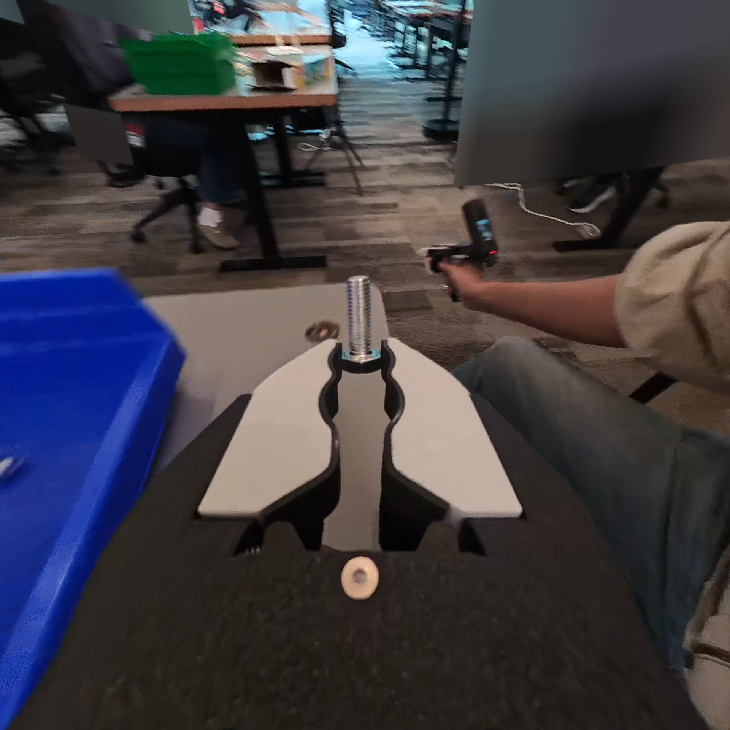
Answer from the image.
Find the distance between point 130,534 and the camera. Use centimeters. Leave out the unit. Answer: 6
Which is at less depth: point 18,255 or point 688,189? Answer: point 18,255
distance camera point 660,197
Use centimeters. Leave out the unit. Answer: 205
